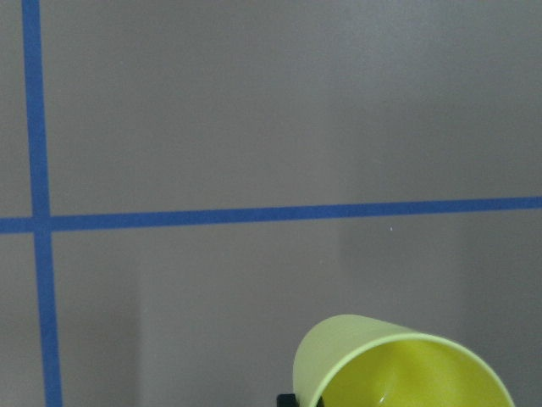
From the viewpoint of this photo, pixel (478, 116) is 12.1 inches away.
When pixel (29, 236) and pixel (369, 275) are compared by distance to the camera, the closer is pixel (29, 236).
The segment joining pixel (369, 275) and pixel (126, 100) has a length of 8.2 inches.
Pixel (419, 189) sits 11.8 inches from the camera.
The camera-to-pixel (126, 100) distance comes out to 9.9 inches.
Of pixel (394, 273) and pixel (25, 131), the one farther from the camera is pixel (394, 273).
